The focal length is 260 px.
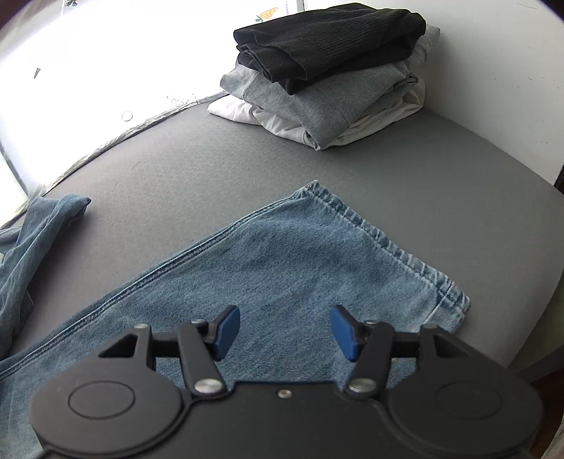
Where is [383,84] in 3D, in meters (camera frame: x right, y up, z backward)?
(0.137, 0.229, -0.306)

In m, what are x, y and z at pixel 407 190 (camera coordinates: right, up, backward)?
(0.145, 0.065, -0.289)

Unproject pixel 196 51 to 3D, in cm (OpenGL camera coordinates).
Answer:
(-22.8, 48.5, -49.7)

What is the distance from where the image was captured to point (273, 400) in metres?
0.052

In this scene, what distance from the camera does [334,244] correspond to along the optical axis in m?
0.231

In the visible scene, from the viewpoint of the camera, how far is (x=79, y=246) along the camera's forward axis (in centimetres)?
29.0

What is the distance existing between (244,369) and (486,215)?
1.022ft

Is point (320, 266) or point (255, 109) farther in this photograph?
point (255, 109)

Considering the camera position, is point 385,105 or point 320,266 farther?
point 385,105

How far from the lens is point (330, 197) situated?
266 millimetres

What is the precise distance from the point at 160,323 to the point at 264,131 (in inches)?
13.62

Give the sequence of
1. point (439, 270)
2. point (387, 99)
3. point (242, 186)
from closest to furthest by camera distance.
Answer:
point (439, 270), point (242, 186), point (387, 99)

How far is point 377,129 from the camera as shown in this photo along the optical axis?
377mm

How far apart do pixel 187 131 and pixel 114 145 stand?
0.229 m

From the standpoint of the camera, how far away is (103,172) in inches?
16.61

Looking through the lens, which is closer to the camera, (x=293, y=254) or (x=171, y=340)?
(x=171, y=340)

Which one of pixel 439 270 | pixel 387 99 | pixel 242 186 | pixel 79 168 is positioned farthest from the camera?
pixel 79 168

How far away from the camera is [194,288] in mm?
225

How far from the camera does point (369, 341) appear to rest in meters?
0.079

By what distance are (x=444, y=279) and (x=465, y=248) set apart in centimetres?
6.1

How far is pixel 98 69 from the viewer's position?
1.221 ft

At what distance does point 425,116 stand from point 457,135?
84mm

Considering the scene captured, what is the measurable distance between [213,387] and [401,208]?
10.64 inches
